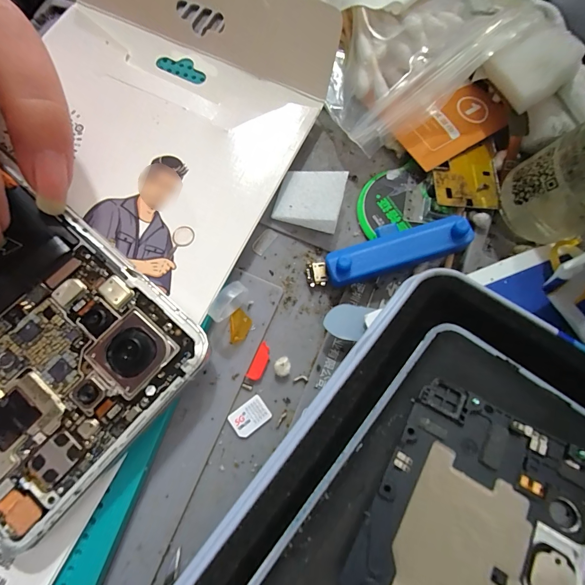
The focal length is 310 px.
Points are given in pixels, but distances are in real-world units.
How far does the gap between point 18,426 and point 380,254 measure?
120mm

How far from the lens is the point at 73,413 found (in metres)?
0.089

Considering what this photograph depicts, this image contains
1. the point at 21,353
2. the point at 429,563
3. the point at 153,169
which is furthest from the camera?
the point at 153,169

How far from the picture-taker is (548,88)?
111 mm

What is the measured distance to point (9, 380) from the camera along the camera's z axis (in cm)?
9.1

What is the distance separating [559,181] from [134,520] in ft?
0.545

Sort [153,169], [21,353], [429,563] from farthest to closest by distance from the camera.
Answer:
[153,169]
[21,353]
[429,563]

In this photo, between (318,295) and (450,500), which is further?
(318,295)

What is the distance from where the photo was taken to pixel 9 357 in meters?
0.092

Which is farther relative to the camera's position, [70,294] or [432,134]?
[432,134]

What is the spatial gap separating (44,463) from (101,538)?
1.08 inches

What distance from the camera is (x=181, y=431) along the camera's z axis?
101 millimetres

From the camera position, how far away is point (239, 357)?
10.7 centimetres

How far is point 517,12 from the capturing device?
0.391 ft

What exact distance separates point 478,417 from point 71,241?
131mm

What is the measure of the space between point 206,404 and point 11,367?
5.7 centimetres

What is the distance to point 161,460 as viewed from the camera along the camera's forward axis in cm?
9.9

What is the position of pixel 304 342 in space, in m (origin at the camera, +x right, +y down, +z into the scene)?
(0.004, 0.018, 0.110)

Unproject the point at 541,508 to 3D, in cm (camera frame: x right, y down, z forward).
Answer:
(5.7, 4.9, 7.1)

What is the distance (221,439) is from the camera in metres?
0.101

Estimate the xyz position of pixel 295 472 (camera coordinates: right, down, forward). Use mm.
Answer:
(1, 42, 72)

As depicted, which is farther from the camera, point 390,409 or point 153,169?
point 153,169

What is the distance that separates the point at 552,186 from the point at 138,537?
0.547ft
